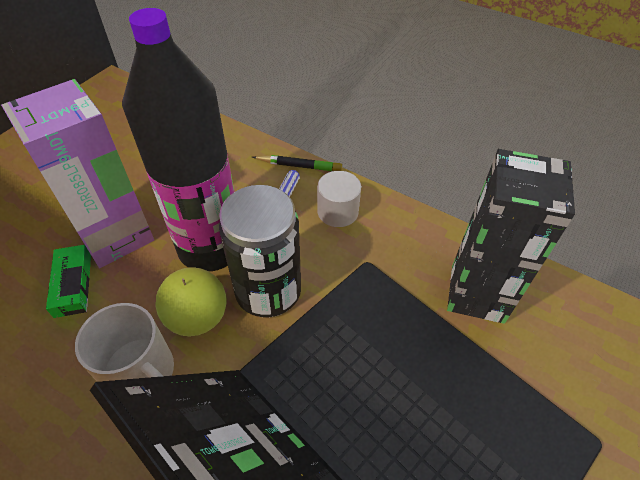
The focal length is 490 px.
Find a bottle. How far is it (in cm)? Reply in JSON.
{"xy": [178, 140], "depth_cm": 45.5}
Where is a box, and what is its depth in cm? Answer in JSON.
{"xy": [82, 168], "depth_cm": 51.7}
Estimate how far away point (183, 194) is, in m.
0.511
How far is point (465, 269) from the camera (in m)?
0.522
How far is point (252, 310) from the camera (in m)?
0.571
